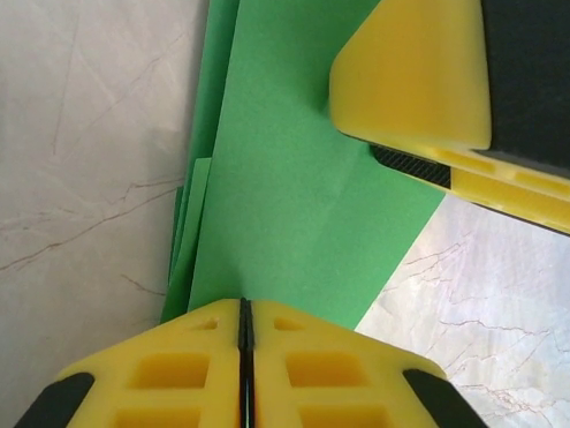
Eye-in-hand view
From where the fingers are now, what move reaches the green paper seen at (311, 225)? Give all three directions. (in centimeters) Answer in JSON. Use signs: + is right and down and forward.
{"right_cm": 1.6, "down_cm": -0.9, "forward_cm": 2.2}
